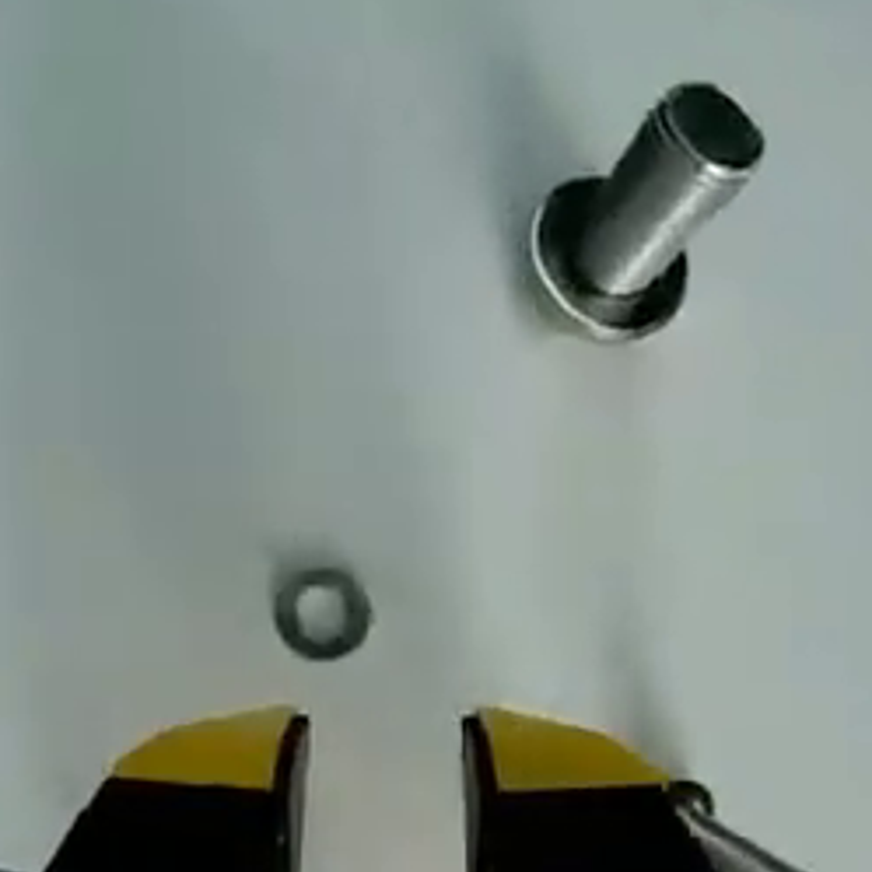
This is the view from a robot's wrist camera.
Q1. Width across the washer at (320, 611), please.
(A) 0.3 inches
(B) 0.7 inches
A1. (B) 0.7 inches

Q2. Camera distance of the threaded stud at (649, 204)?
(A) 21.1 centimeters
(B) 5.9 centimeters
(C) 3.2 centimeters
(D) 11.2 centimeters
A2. (D) 11.2 centimeters

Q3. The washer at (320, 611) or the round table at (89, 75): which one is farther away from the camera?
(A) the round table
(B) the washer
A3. (A) the round table

